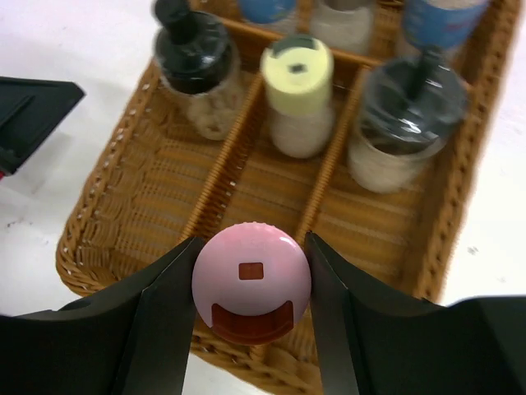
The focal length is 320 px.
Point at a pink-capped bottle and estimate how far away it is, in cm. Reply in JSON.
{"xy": [251, 280], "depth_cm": 11.8}
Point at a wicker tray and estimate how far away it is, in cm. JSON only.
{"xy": [163, 185], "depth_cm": 32.8}
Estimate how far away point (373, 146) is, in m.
0.218
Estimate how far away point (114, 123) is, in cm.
36.4
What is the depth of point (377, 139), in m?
0.210
